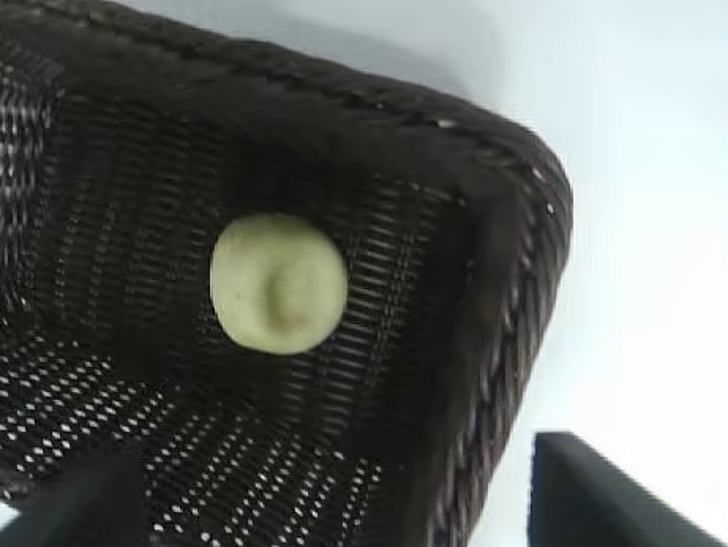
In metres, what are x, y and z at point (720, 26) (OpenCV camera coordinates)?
(0.143, -0.099, 0.338)

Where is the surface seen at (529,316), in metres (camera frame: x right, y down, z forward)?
(0.049, 0.013, 0.242)

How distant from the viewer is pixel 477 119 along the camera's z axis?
0.248m

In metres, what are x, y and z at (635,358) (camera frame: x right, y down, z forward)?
(0.113, 0.035, 0.344)

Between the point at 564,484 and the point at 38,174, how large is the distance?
35.6 centimetres

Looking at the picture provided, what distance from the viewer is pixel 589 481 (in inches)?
4.01

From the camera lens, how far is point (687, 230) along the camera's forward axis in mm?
340

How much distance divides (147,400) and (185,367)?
0.93 inches

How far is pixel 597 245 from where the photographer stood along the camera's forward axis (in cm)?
34.7

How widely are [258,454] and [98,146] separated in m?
0.169

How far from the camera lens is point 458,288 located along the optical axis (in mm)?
354

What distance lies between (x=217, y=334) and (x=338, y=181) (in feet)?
0.303

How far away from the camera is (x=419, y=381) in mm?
357

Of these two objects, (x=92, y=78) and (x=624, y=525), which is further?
(x=92, y=78)

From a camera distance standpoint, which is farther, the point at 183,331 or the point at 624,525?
the point at 183,331

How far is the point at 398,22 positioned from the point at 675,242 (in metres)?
0.151

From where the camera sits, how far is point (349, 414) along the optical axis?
0.364 meters

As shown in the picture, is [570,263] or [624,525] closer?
[624,525]

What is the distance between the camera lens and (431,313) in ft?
1.170

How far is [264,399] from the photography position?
37.4cm

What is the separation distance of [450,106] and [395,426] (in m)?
0.161
